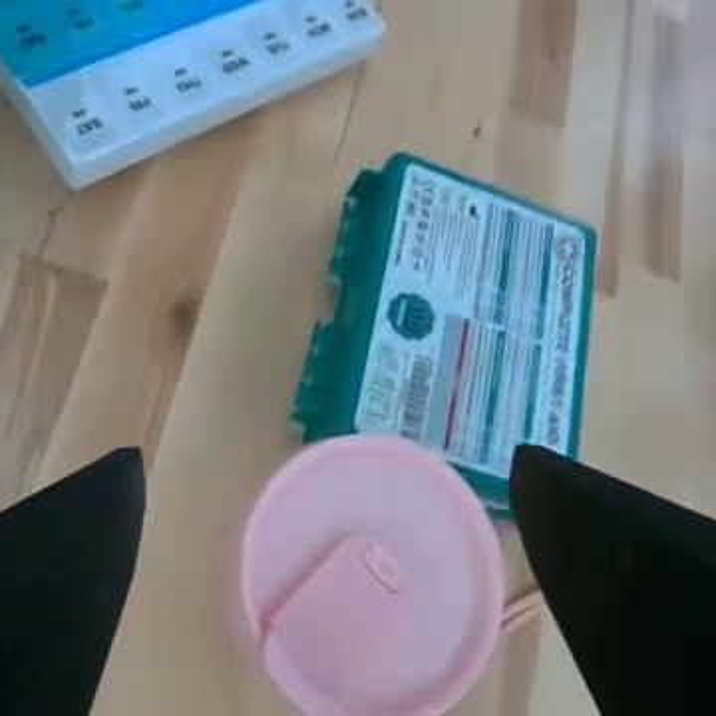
Relative to the end effector, the teal first-aid box seen at <450, 349> falls on the right.
Relative to the gripper's fingertips, the pink round container seen at <370, 549> is positioned 2.0 cm to the right, 7.0 cm down and 7.6 cm forward.
Counting only the direction the gripper points, the teal first-aid box seen at <450, 349> is ahead of the jaw tips by 16.4 cm.
